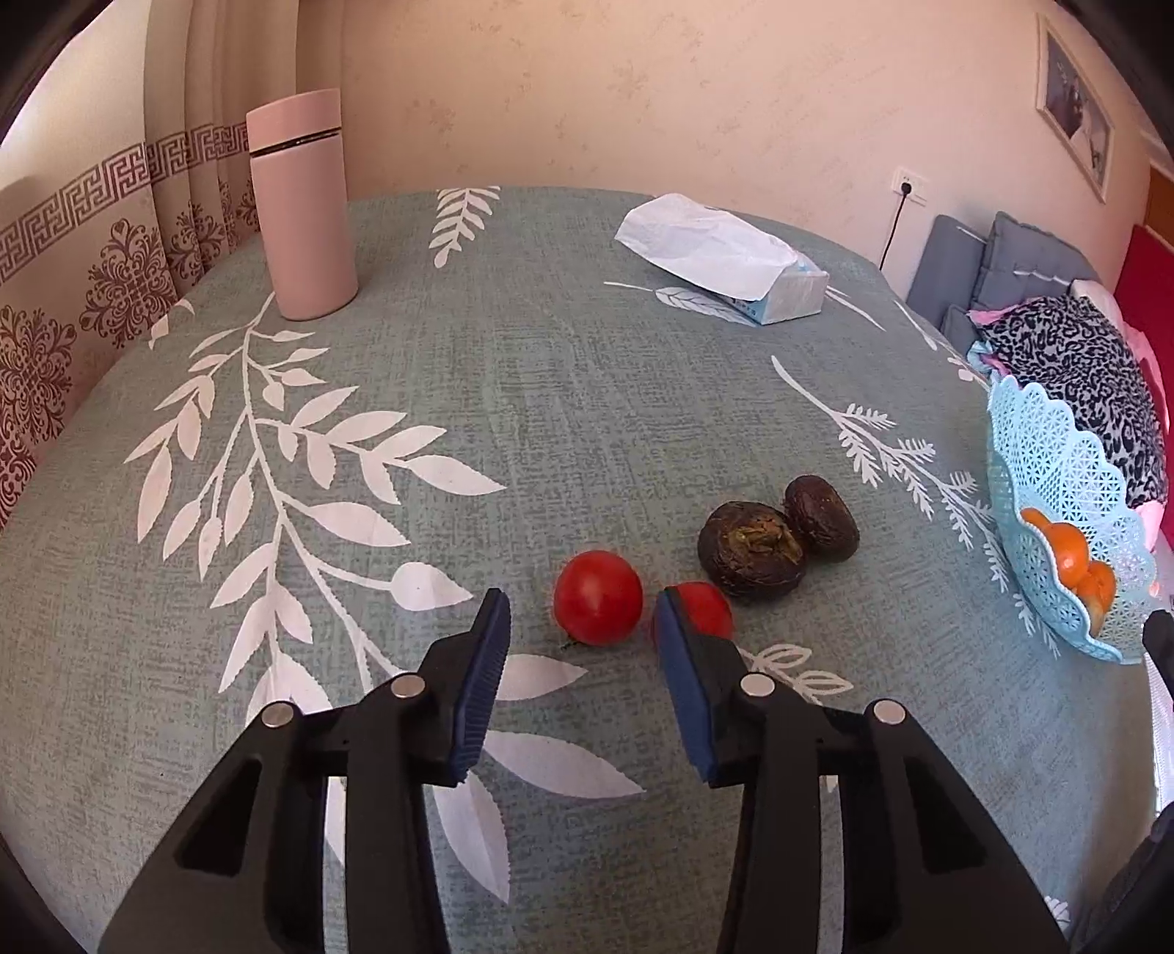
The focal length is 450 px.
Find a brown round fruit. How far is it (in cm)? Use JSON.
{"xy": [748, 548], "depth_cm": 14.5}
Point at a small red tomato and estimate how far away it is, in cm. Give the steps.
Position in the image: (596, 591)
Edges: (598, 550), (598, 645)
Size in the image = 645 − 550 = 95 px
Physical size ≈ 2.8 cm
Depth = focal length × physical size ÷ size in the image = 450 × 2.8 ÷ 95 = 13.3 cm
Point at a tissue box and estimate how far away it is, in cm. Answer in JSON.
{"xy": [797, 293], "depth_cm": 28.8}
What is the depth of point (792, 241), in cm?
43.0
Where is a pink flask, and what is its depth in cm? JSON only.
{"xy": [320, 282], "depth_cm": 24.5}
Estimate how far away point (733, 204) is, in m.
0.927
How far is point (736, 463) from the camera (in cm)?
20.1
